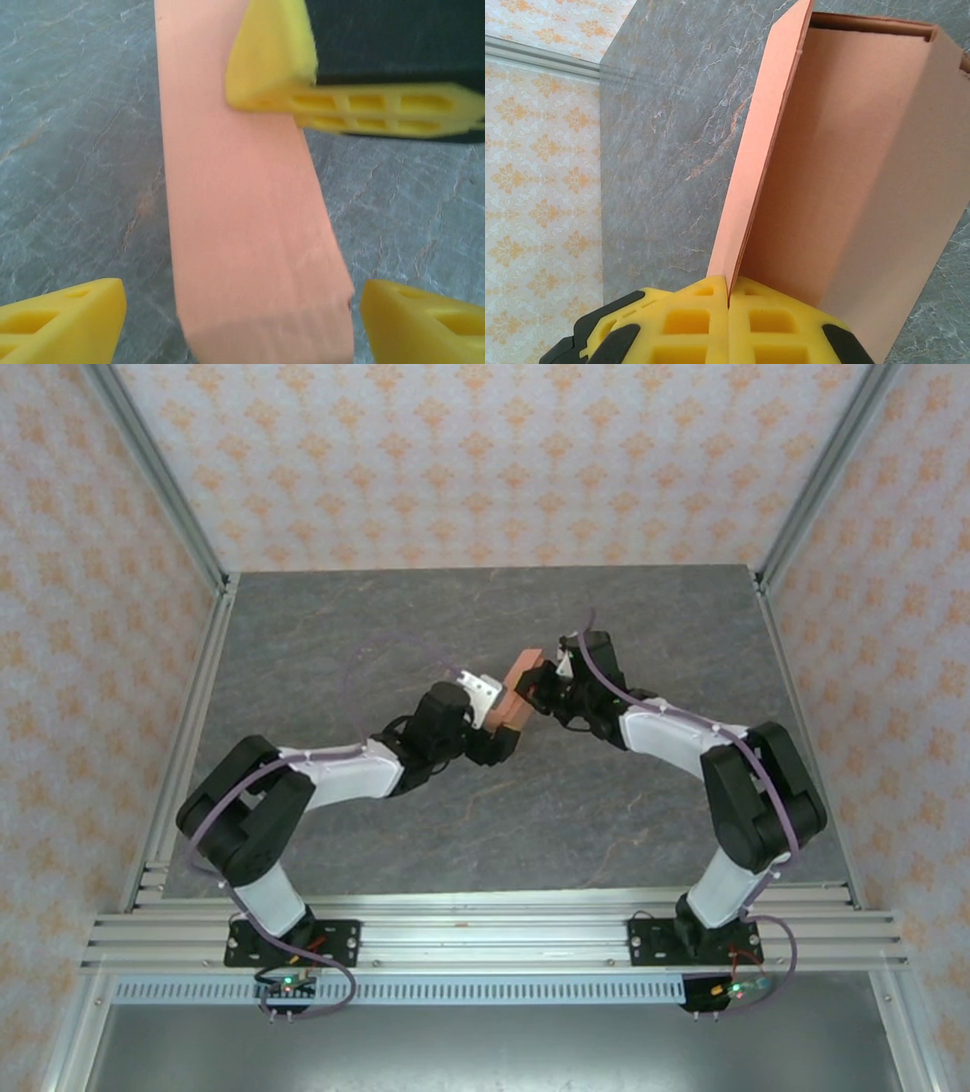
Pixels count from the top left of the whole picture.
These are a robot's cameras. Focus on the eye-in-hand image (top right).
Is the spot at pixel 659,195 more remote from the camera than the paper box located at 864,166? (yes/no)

Yes

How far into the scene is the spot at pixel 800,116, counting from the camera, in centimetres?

7.8 cm

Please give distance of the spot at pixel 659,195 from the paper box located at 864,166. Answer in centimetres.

34.3 cm

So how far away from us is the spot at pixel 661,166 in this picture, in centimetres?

38.9 cm

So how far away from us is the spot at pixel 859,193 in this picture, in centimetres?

7.8 cm

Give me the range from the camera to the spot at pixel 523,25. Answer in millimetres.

554 mm

